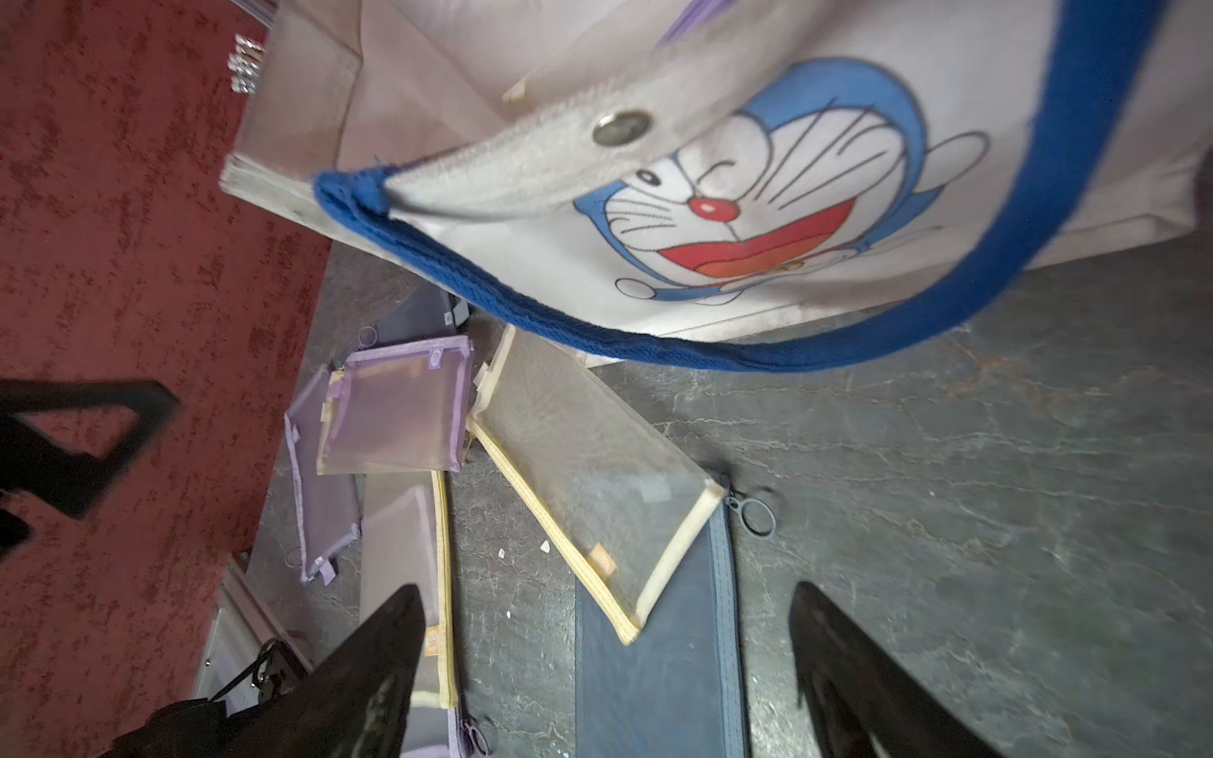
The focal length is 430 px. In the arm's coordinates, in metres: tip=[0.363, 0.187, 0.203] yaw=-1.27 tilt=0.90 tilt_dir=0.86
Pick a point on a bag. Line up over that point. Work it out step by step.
Bag: pixel (798, 162)
Where the gripper would land: (781, 542)
Gap right in the image ≈ 0.047 m
Gap up in the image ≈ 0.114 m
Image right, in the arm's axes = (cos(yaw), sin(yaw)) = (cos(-1.27), sin(-1.27)) = (0.296, -0.955)
Image up, in the arm's axes = (-sin(yaw), cos(yaw)) = (0.955, 0.296)
Move = gap right * image right + gap up * image up = 0.047 * (0.296, -0.955) + 0.114 * (0.955, 0.296) = (0.123, -0.011) m
New position = tip + move = (0.363, 0.187) + (0.123, -0.011) = (0.486, 0.176) m
Distance to move = sqrt(0.123^2 + (-0.011)^2) = 0.123 m
Lined up already (within 0.02 m)? 0.123 >= 0.02, so no
